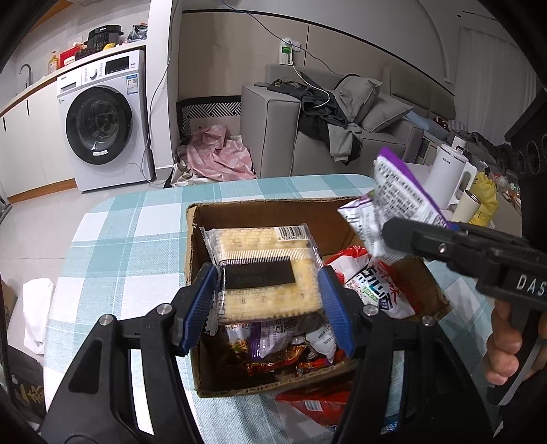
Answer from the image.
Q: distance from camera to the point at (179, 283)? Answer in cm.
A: 25.0 cm
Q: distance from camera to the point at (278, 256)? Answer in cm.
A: 12.9 cm
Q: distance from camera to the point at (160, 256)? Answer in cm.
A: 27.9 cm
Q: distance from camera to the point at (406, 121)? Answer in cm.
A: 148.8 cm
